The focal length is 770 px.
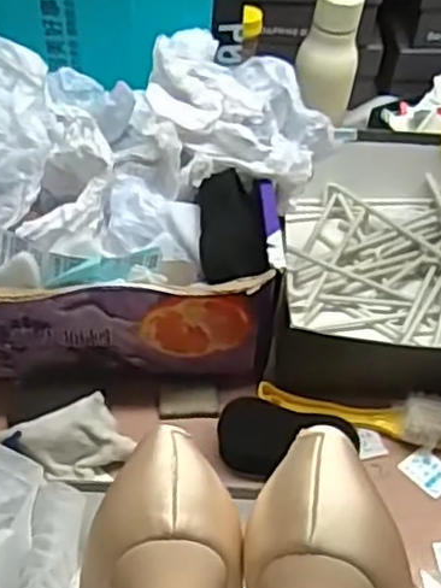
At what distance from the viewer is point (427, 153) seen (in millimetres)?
914

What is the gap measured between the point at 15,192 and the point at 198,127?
0.179 m

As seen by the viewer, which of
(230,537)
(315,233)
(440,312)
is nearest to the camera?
(230,537)

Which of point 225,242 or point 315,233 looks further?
point 315,233

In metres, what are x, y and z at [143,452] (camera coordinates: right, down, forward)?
(-0.030, 0.063, 0.298)

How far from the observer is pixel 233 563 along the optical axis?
276mm

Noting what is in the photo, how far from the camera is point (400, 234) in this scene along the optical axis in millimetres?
886

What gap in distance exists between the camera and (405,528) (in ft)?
2.178

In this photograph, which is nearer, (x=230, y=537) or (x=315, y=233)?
(x=230, y=537)

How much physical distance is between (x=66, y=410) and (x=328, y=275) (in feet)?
1.084

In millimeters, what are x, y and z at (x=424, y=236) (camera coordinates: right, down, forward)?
(226, -61, 883)

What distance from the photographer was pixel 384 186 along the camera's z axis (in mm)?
925

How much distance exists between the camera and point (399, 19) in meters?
1.009

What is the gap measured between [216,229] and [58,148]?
0.160 metres

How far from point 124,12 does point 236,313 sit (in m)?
0.323

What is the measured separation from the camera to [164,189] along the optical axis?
0.728 meters

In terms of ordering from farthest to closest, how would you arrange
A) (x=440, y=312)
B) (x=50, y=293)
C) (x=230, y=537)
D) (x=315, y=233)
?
(x=315, y=233) > (x=440, y=312) > (x=50, y=293) > (x=230, y=537)

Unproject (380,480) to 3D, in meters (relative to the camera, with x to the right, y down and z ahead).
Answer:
(0.146, 0.170, 0.696)

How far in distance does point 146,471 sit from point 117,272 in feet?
1.269

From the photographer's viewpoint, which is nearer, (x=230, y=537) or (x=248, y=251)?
(x=230, y=537)

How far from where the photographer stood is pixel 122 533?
0.889 ft

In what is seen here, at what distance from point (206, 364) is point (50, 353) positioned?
15.0 centimetres

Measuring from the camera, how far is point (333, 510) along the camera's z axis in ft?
0.882
